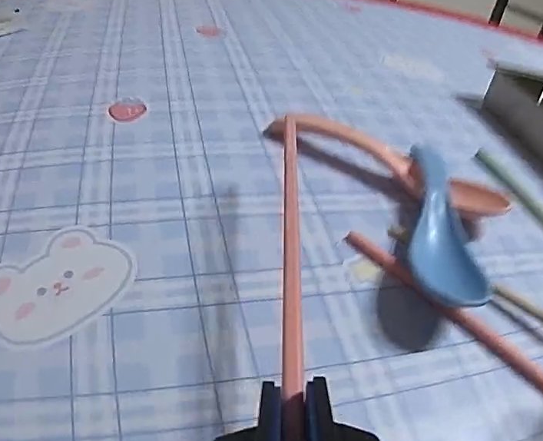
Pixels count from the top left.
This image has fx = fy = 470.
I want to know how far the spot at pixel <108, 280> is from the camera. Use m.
around 0.186 m
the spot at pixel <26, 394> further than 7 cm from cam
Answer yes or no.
yes
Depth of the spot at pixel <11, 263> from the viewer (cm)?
around 18.3 cm
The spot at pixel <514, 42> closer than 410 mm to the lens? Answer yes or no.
no
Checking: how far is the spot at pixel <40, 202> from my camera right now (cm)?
around 21.4 cm
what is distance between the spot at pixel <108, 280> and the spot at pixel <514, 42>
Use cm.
around 70.5 cm
